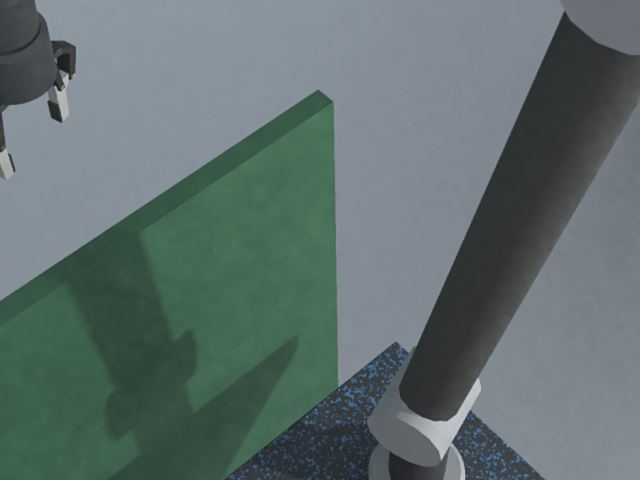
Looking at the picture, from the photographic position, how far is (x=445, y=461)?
0.956 m

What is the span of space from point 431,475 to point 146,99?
4.769ft

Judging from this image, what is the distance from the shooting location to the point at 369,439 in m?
1.058

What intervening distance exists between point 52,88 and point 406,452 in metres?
0.412

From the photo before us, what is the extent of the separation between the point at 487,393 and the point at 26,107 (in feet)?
3.570

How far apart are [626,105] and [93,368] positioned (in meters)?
0.575

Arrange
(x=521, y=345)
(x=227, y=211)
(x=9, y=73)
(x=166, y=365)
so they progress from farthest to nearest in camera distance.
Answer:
(x=521, y=345), (x=166, y=365), (x=227, y=211), (x=9, y=73)

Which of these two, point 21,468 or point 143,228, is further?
point 21,468

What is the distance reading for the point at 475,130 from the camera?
2.185 m

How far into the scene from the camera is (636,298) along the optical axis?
1952mm

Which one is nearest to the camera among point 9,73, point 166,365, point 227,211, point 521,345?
point 9,73

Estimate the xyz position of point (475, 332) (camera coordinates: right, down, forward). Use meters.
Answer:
(0.102, 0.061, 0.730)

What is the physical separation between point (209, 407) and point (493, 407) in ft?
2.594

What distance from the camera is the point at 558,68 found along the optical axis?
20.56 inches

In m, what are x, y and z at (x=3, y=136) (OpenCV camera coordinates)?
(-0.246, -0.080, 0.865)

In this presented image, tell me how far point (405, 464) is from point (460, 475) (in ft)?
0.262

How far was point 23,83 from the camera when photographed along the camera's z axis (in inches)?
32.45

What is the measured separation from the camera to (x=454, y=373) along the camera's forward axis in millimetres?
786

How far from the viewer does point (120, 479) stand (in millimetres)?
1124

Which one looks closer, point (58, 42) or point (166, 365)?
point (58, 42)

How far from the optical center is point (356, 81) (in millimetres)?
2268

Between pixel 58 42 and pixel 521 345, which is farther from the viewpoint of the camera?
pixel 521 345

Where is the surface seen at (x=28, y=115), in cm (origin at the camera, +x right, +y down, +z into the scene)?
(-58.4, -24.9, 223.3)
